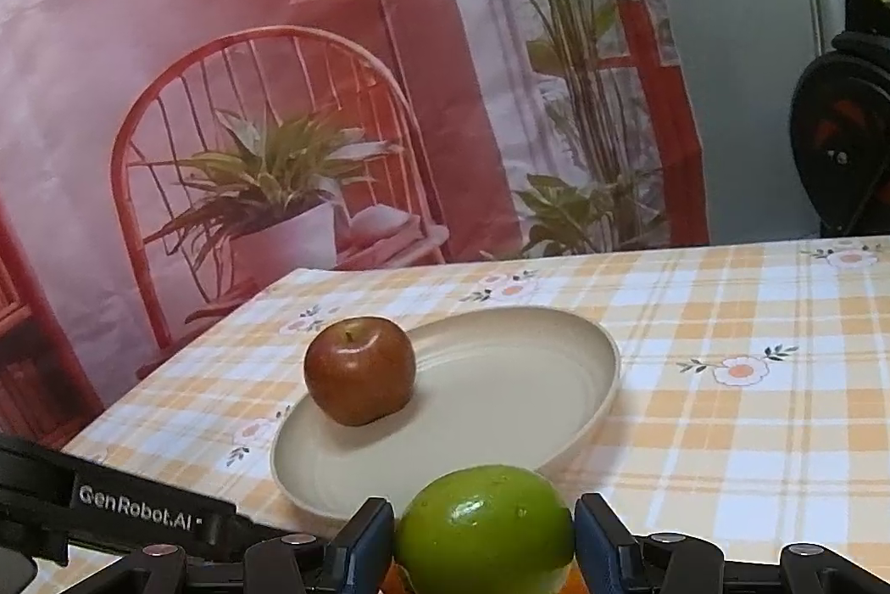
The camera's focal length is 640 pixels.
If the items were numbered upward starting from the bottom of the picture, which of the red apple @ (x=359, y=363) or the green fruit @ (x=486, y=540) gets the larger number? The red apple
If the robot collected items in top-down order as shown in the photo, which of the red apple or the green fruit @ (x=486, y=540) would be collected earlier? The red apple
